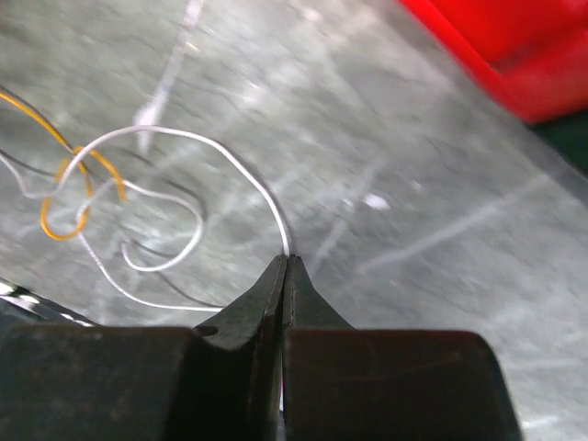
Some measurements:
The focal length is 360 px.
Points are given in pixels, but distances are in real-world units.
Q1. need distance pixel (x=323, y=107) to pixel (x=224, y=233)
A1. 6.5 centimetres

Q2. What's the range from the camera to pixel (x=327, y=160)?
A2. 12.8 centimetres

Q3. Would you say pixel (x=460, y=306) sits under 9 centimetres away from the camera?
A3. no

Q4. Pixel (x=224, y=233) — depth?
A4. 14.8 centimetres

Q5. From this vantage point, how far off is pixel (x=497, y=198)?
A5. 12.8 centimetres

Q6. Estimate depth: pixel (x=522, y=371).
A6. 16.6 centimetres

